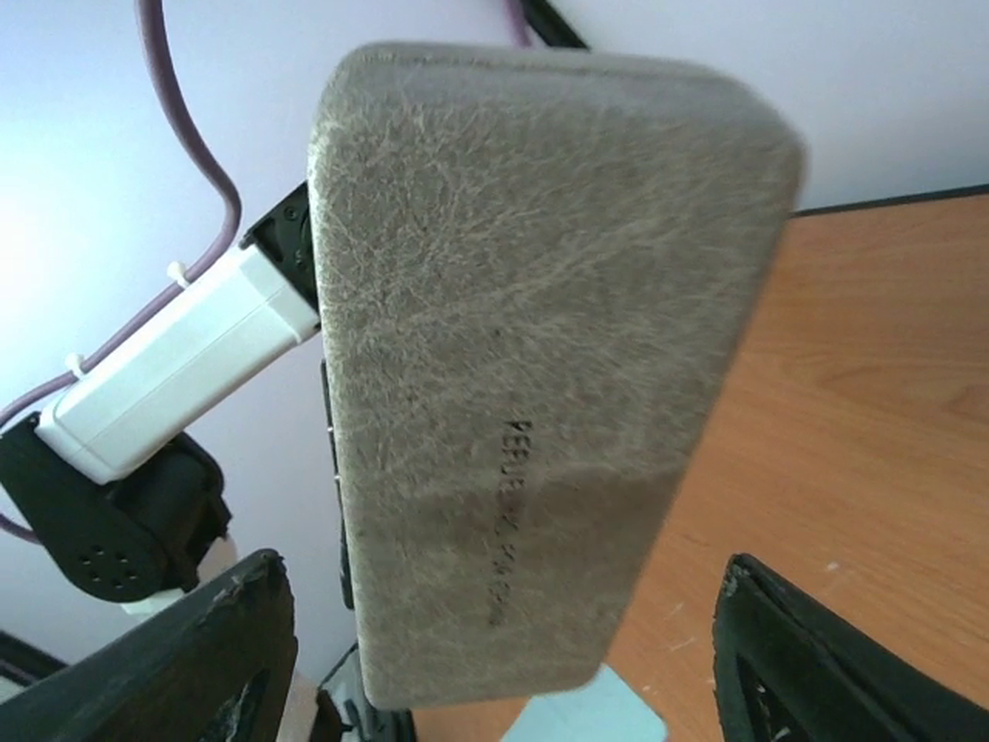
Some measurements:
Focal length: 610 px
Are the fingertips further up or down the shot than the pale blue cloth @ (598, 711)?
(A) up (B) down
(A) up
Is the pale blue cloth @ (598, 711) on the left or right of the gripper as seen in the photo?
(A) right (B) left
(A) right
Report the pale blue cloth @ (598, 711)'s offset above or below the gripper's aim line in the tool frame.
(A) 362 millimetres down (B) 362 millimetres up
(A) 362 millimetres down
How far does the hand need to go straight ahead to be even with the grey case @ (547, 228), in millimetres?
9 millimetres.
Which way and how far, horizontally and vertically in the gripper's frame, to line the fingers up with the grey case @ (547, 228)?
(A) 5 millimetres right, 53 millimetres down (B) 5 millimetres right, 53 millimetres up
(B) 5 millimetres right, 53 millimetres up
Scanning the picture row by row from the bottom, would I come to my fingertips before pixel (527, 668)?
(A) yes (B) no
(B) no
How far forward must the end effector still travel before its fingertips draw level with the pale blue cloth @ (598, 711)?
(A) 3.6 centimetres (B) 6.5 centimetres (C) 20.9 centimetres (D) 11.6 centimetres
(C) 20.9 centimetres
